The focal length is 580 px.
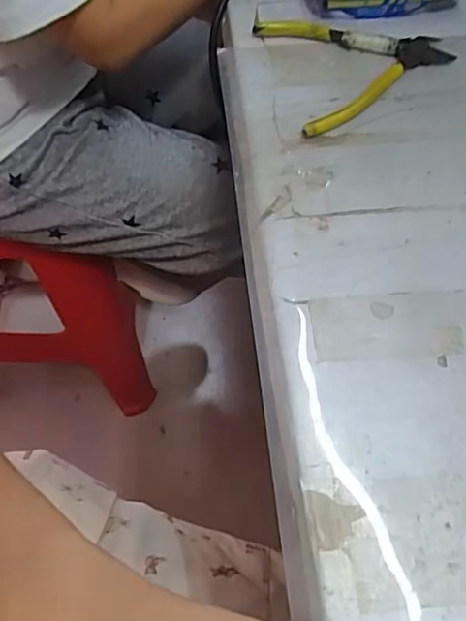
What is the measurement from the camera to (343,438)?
10.84 inches

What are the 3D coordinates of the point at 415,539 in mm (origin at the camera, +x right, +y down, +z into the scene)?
(78, 98, 250)

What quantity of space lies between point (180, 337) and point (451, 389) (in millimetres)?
895

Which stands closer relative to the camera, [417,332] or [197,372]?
[417,332]

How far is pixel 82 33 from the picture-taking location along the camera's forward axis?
0.466m

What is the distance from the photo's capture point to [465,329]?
0.308 metres

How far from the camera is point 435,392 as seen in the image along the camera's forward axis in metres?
0.289

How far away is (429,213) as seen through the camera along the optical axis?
35.4 cm

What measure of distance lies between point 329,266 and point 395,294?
4.0 cm

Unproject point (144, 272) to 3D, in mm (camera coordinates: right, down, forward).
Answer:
(-144, -62, 940)

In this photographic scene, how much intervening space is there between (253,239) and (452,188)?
0.440ft

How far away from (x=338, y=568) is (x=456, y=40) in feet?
1.361

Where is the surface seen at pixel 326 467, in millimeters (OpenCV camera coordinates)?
(43, 72, 268)

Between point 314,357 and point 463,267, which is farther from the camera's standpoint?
point 463,267

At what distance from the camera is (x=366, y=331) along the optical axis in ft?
1.012

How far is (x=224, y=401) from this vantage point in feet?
3.610

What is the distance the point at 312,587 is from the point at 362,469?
0.055 metres

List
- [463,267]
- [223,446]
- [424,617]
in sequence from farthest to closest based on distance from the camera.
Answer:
[223,446]
[463,267]
[424,617]

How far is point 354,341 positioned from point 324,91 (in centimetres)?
21.6

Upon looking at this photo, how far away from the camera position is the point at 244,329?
112.5 centimetres

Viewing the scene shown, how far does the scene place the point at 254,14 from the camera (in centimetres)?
48.5

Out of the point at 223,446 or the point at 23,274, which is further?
the point at 23,274

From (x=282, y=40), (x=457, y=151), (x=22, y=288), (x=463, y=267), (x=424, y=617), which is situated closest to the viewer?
(x=424, y=617)
